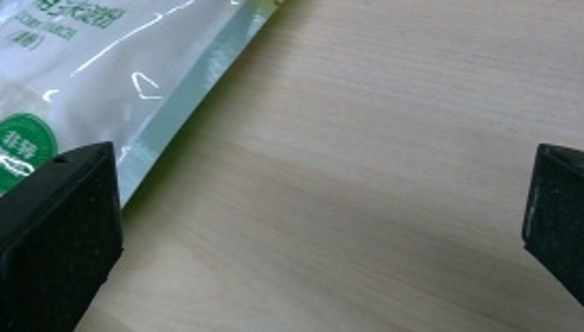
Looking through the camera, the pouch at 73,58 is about 15.6 centimetres away.
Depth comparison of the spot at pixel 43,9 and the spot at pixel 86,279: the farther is the spot at pixel 43,9.
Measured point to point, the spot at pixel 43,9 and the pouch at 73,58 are 5.0 centimetres apart.
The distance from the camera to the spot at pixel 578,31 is 14.1 centimetres.
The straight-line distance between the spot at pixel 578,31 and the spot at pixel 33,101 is 17.6 centimetres.
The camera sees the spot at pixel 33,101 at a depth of 15.1 centimetres.
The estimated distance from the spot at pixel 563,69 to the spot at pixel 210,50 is 11.2 centimetres.
